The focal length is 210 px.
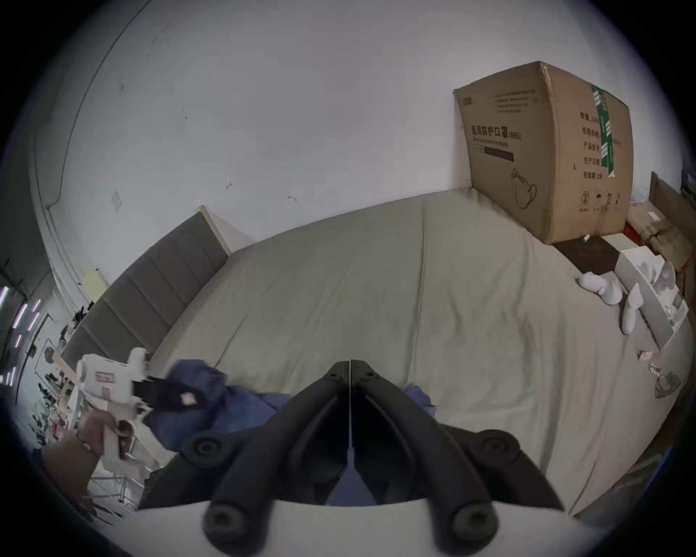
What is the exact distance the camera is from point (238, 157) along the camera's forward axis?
0.869 meters

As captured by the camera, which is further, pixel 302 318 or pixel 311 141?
pixel 311 141

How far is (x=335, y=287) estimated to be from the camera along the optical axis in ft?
1.775

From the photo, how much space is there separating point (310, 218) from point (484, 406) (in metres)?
1.079

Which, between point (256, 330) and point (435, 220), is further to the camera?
point (435, 220)

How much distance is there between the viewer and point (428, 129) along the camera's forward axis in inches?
28.79

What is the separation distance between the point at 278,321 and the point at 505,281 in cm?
55.2

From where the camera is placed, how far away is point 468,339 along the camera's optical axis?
30.5 cm

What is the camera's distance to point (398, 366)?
0.315 metres

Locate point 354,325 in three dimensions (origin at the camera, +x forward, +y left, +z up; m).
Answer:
(0.418, -0.013, -0.097)

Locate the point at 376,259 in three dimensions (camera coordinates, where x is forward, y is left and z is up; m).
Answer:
(0.588, -0.081, 0.056)

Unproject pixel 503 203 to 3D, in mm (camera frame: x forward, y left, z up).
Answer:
(598, -585, 284)

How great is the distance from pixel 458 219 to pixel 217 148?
4.005ft

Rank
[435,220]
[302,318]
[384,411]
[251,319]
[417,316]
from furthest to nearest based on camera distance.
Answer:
[435,220]
[251,319]
[302,318]
[417,316]
[384,411]

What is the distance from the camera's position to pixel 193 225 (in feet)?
3.161

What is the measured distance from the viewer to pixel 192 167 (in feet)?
2.910

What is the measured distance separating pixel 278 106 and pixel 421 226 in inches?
33.70

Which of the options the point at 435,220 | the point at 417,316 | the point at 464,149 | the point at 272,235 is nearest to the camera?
the point at 417,316

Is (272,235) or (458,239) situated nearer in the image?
(458,239)

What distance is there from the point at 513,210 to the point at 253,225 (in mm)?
1282

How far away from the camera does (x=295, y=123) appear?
0.761m

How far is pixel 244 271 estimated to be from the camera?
34.49 inches

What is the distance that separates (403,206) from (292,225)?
614 mm
